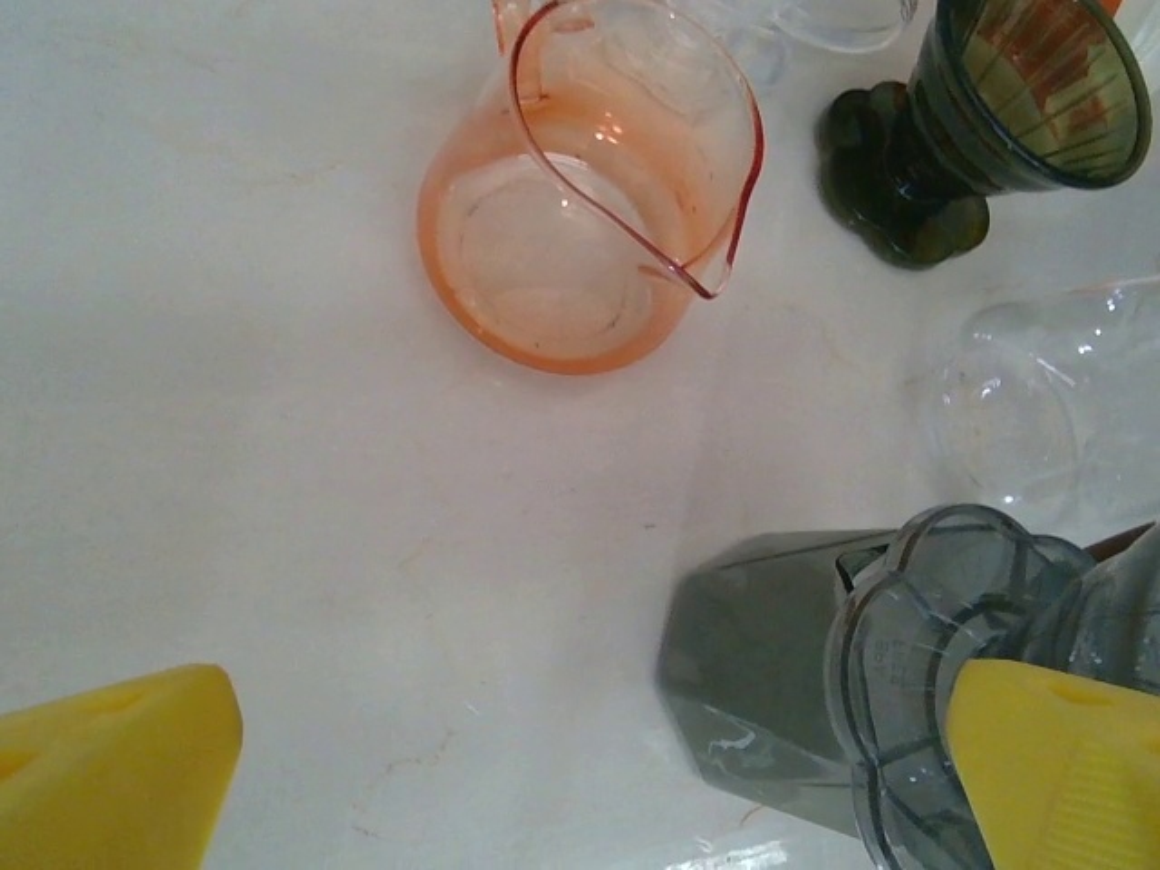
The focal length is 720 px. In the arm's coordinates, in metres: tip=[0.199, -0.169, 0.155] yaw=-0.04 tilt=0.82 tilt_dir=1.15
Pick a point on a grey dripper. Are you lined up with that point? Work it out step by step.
Grey dripper: at (780, 635)
Going straight down, the gripper lands at: (427, 672)
Offset right in the image ≈ 0.079 m
Offset up in the image ≈ 0.009 m
Image right, in the arm's axes = (cos(yaw), sin(yaw)) = (cos(-0.04), sin(-0.04)) = (0.999, -0.040)
Image up, in the arm's axes = (-sin(yaw), cos(yaw)) = (0.040, 0.999)
Move = offset right × image right + offset up × image up = 0.079 × (0.999, -0.040) + 0.009 × (0.040, 0.999) = (0.079, 0.006) m
New position = tip + move = (0.199, -0.169) + (0.079, 0.006) = (0.278, -0.163) m
Distance to move = √(0.079² + 0.006²) = 0.079 m
Lined up (within 0.02 m)? 0.079 ≥ 0.02, so no
